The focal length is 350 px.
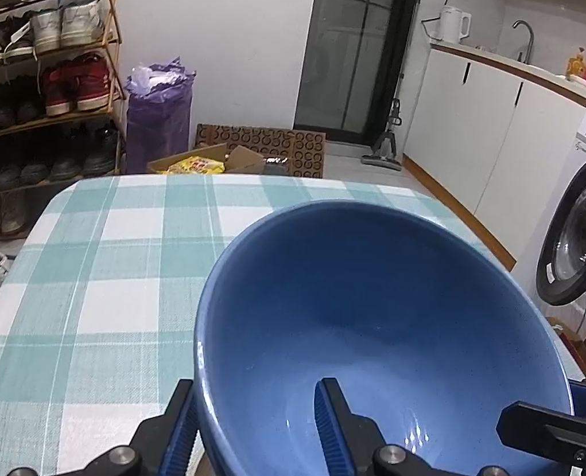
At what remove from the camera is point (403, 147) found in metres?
2.221

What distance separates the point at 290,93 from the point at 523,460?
4.384 ft

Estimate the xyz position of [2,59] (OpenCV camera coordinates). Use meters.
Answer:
(-0.791, -0.566, 0.651)

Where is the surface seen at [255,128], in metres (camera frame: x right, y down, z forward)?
(-0.134, -0.416, 1.276)

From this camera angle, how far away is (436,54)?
1806 mm

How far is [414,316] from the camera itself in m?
0.189

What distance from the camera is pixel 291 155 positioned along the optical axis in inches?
52.64

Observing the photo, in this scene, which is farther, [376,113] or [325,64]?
[376,113]

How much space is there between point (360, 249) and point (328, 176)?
1.724 m

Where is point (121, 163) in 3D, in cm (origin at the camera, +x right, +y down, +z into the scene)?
(-54.3, -25.8, 102.9)

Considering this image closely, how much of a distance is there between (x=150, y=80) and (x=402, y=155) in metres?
1.778

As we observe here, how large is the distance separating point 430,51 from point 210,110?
1.491 metres

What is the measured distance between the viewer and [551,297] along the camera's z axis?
2.686 feet

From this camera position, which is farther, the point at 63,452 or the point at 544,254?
the point at 544,254

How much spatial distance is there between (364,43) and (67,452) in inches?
86.08

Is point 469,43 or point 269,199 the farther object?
point 469,43

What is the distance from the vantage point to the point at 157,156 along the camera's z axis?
37.86 inches

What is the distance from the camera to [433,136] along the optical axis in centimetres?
192.4

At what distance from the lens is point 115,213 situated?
0.434m

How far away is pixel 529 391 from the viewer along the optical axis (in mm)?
135

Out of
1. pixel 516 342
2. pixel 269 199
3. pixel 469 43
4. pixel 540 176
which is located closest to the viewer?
pixel 516 342

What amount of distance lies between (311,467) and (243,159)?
3.532ft

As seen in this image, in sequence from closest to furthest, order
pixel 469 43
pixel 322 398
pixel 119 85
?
1. pixel 322 398
2. pixel 119 85
3. pixel 469 43
